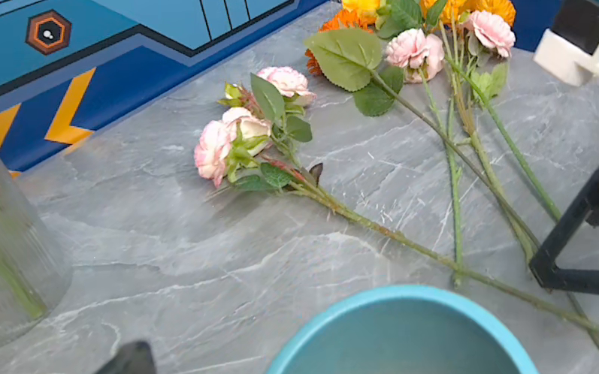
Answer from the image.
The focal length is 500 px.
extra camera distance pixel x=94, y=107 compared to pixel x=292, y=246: 21.7 cm
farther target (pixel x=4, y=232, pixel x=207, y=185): pixel x=207, y=185
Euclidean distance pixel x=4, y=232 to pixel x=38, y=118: 24.0 cm
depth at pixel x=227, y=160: 51.2 cm
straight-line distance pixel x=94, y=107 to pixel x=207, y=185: 22.7 cm
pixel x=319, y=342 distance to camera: 14.4 cm
